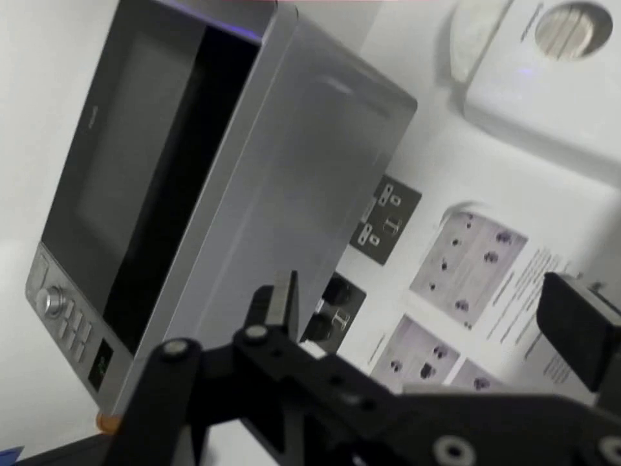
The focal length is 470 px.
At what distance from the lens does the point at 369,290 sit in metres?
0.835

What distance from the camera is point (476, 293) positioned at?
2.373 ft

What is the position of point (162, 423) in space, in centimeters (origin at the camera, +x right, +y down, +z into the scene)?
(-2.7, 3.5, 8.8)

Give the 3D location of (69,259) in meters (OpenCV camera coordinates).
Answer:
(-0.270, 0.030, 0.548)

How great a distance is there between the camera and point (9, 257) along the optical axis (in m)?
0.603

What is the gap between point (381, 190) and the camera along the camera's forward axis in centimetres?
83.4

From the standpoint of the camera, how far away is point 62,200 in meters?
0.584

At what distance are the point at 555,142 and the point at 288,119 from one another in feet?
1.275

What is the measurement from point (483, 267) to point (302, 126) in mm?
398

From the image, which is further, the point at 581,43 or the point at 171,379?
the point at 581,43

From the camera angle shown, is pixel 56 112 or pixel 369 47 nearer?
pixel 56 112

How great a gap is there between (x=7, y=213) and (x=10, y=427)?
0.362 meters

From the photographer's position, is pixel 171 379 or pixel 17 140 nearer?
pixel 171 379

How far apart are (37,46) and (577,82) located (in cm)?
63.9

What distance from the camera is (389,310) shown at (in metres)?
0.810

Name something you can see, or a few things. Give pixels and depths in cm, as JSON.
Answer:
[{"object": "microwave", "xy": [180, 175], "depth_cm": 45.1}]

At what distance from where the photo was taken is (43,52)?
52.7cm

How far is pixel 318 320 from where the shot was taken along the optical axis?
0.874 meters
